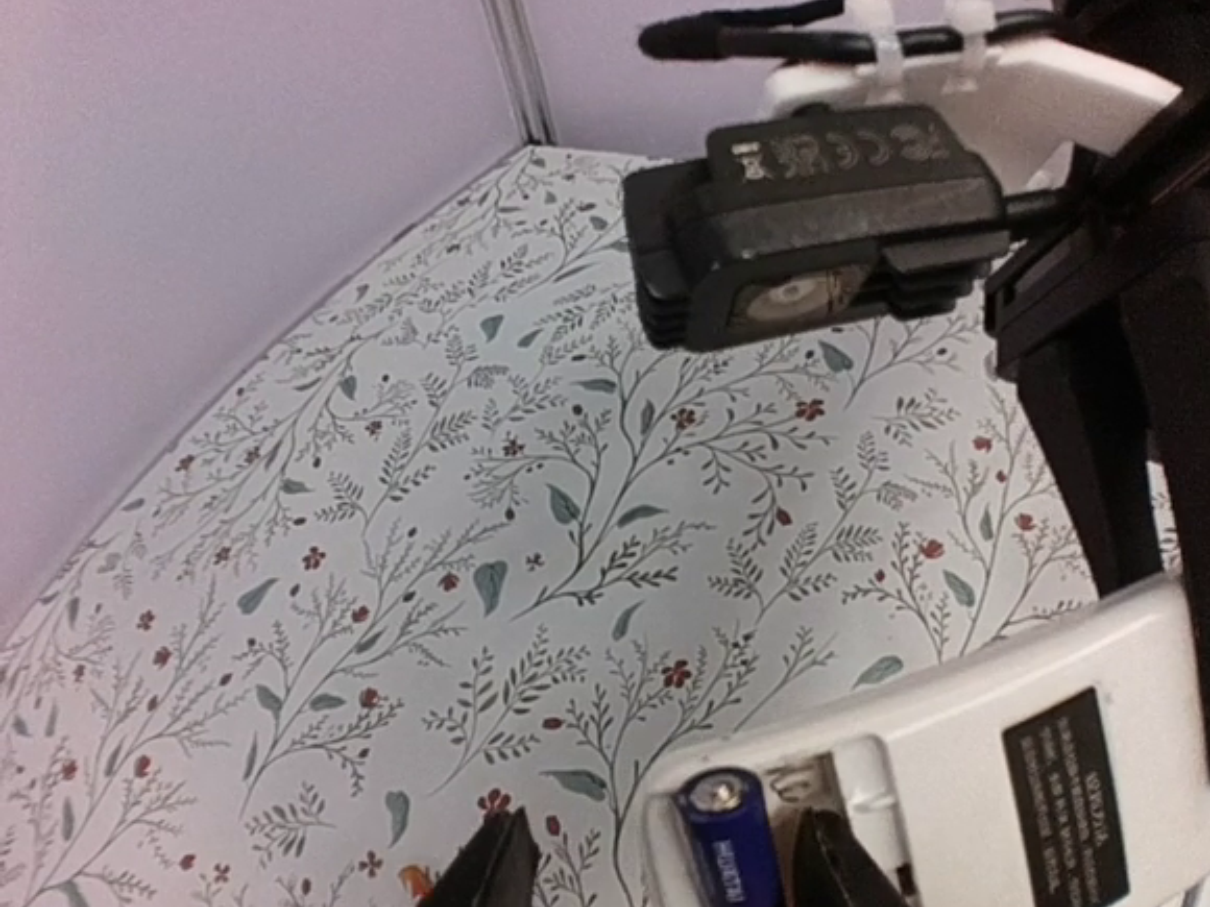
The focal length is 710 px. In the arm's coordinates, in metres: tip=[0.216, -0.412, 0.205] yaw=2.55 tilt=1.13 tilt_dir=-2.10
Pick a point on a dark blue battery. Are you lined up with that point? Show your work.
Dark blue battery: at (720, 803)
Spot straight below the gripper: (663, 849)
Error right in the picture ≈ 0.009 m
Error up in the picture ≈ 0.003 m
Picture right, in the arm's axes = (cos(yaw), sin(yaw)) = (cos(2.55), sin(2.55)) = (-0.830, 0.558)
Picture up, in the arm's axes = (-sin(yaw), cos(yaw)) = (-0.558, -0.830)
Move = error right × picture right + error up × picture up = 0.009 × (-0.830, 0.558) + 0.003 × (-0.558, -0.830) = (-0.009, 0.003) m
Target = tip + move = (0.216, -0.412) + (-0.009, 0.003) = (0.207, -0.409) m
Length of the move = √((-0.009)² + 0.003²) = 0.009 m
Lined up (within 0.02 m)? 0.009 < 0.02, so yes
